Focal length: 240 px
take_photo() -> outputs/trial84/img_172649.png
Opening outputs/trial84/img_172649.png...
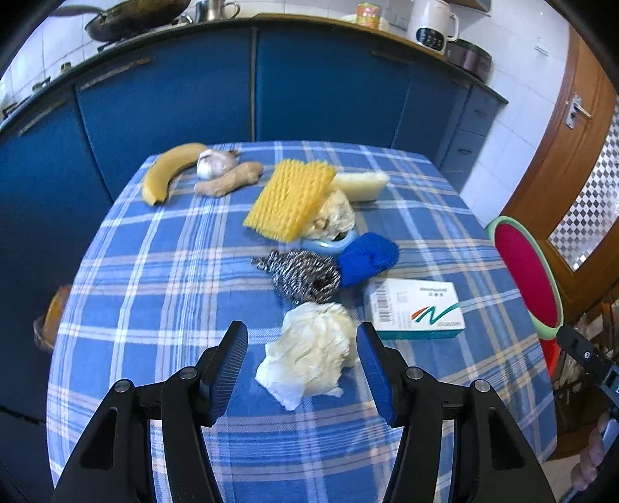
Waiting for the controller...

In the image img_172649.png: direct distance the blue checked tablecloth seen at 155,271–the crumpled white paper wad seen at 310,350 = 0.17 m
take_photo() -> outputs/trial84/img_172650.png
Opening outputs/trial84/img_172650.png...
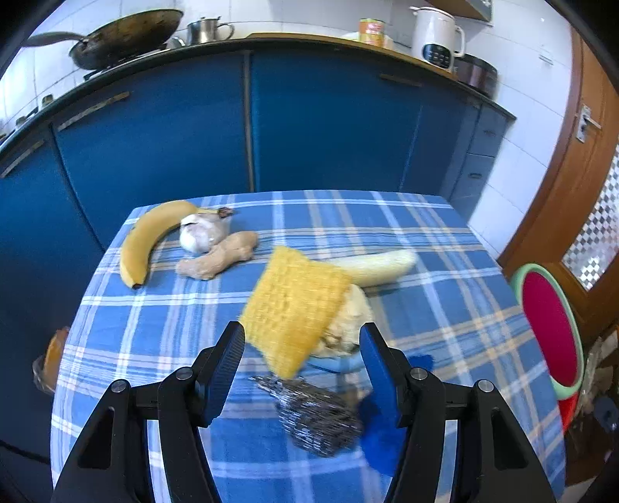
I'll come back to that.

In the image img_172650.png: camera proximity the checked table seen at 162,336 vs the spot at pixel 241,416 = the spot at pixel 241,416
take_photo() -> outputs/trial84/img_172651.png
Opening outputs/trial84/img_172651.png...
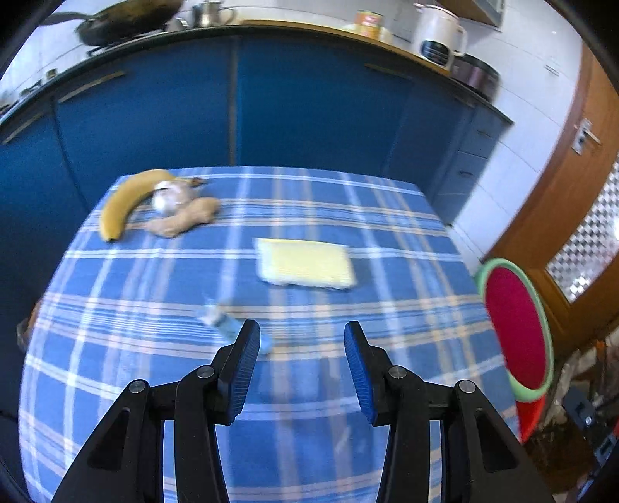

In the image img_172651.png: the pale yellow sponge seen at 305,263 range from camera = 0.22 m
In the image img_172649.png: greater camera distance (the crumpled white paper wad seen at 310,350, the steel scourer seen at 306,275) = the steel scourer
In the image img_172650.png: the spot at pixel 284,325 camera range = 0.15 m
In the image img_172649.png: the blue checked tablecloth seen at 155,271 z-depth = 0.20 m
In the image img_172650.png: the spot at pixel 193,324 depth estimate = 0.19 m
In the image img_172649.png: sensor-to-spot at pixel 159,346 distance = 0.16 m
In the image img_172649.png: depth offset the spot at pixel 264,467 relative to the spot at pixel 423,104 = -0.48 m
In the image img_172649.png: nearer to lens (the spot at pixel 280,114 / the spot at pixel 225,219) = the spot at pixel 225,219
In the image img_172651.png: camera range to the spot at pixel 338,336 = 0.20 m
